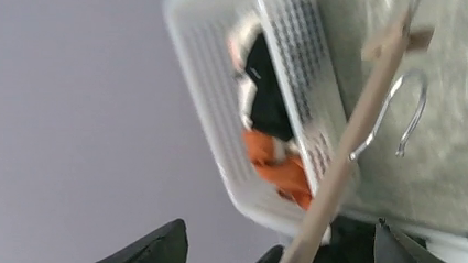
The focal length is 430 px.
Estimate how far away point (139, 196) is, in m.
0.733
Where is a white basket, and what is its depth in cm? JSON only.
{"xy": [203, 3], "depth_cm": 60.7}
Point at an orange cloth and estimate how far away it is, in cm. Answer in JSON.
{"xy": [286, 174], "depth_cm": 55.0}
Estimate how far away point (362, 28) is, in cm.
48.4
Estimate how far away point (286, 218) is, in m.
0.614
